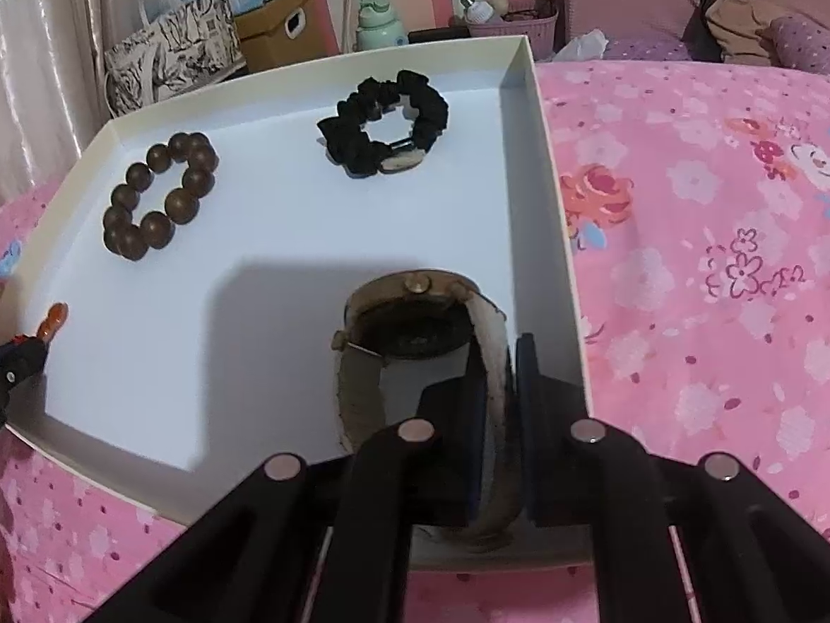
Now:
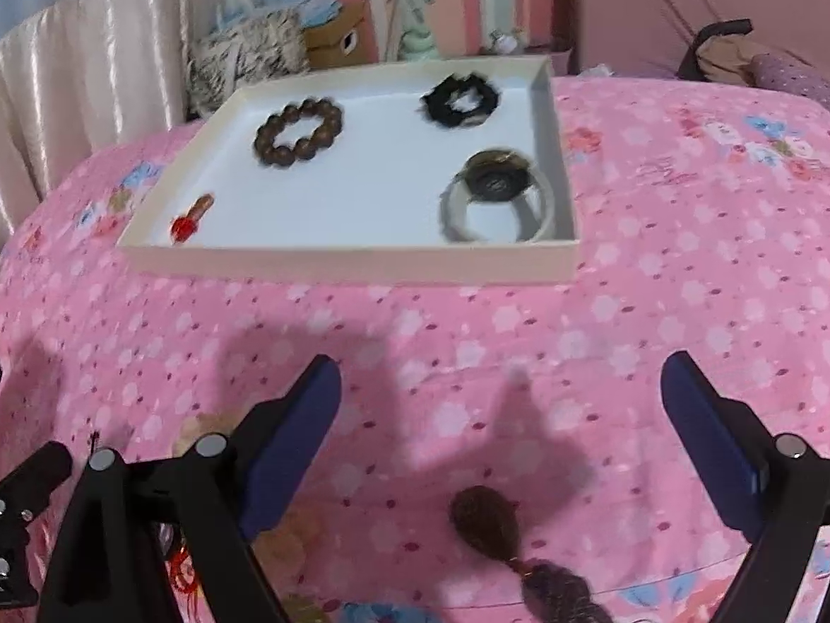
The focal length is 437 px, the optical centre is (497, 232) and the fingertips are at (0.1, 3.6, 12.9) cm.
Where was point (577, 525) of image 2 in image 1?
out of view
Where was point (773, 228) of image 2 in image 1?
out of view
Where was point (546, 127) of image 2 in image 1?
[530, 166]
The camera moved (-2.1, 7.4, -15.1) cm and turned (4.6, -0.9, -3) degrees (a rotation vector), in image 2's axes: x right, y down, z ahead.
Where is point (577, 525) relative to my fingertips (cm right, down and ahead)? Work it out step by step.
Match in image 1: out of view, so can't triangulate
Estimated depth: about 14.8 cm
Right of the camera: about 3.3 cm
Down from the camera: about 12.0 cm
From the fingertips = (right, down, depth) - fingertips = (3.3, 12.0, 14.8) - (0.1, 3.6, 12.9) = (3.2, 8.4, 1.9) cm
Between the fingers? no
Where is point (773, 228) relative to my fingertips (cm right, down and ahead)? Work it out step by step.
Match in image 1: out of view, so can't triangulate
Estimated depth: about 25.4 cm
Right of the camera: about 18.7 cm
Down from the camera: about -0.3 cm
From the fingertips = (right, down, depth) - fingertips = (18.7, -0.3, 25.4) - (0.1, 3.6, 12.9) = (18.6, -3.9, 12.5) cm
Between the fingers? no
